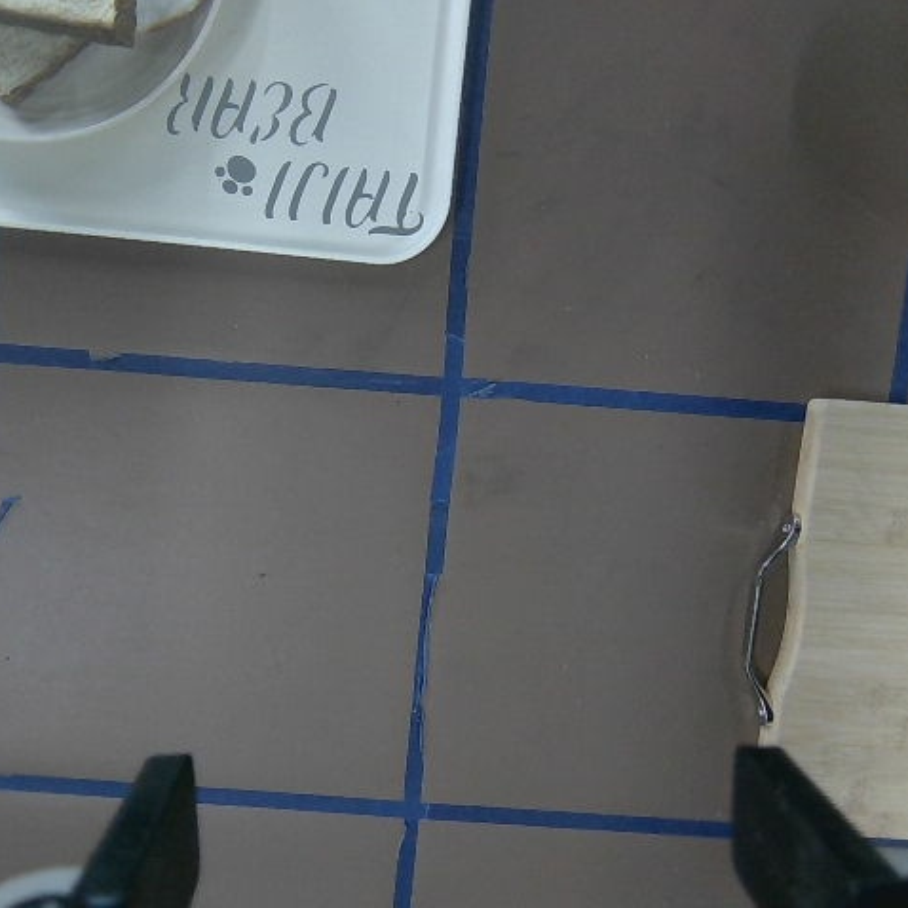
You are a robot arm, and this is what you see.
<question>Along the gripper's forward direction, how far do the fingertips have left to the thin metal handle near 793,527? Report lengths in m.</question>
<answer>0.31</answer>
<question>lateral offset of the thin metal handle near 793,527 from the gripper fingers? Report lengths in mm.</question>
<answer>right: 198</answer>
